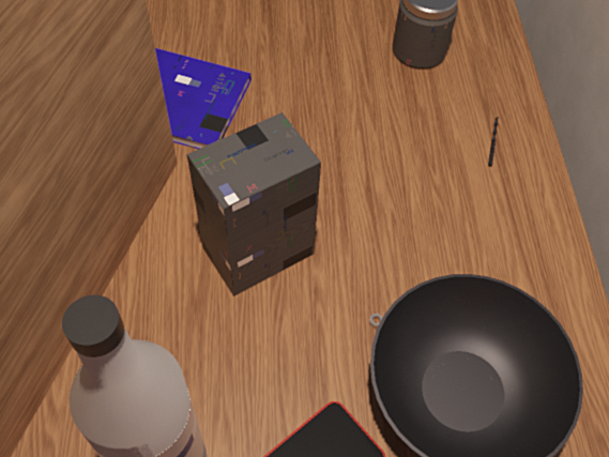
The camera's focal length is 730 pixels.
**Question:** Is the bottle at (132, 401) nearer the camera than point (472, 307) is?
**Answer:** Yep.

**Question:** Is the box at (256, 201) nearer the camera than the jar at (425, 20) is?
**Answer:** Yep.

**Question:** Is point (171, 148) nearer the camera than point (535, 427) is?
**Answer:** Nope.

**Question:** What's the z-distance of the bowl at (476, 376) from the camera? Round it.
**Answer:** Approx. 70cm.

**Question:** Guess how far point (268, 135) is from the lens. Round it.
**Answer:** Approx. 65cm.

